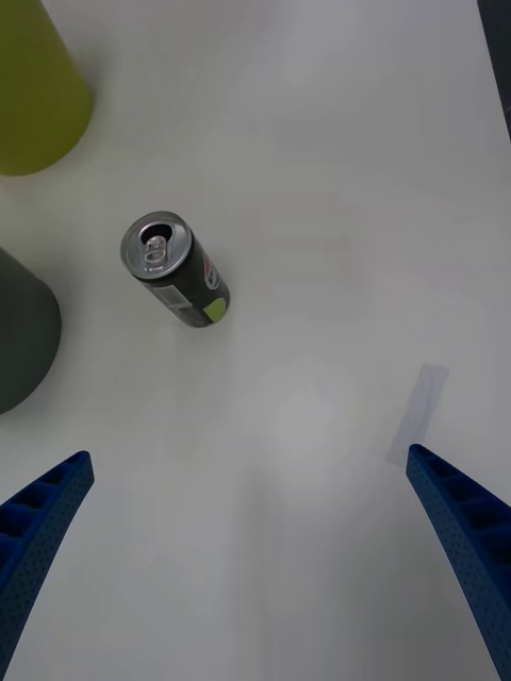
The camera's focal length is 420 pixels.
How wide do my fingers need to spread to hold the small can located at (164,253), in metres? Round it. 0.05 metres.
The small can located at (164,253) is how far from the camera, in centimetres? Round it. 28 centimetres.
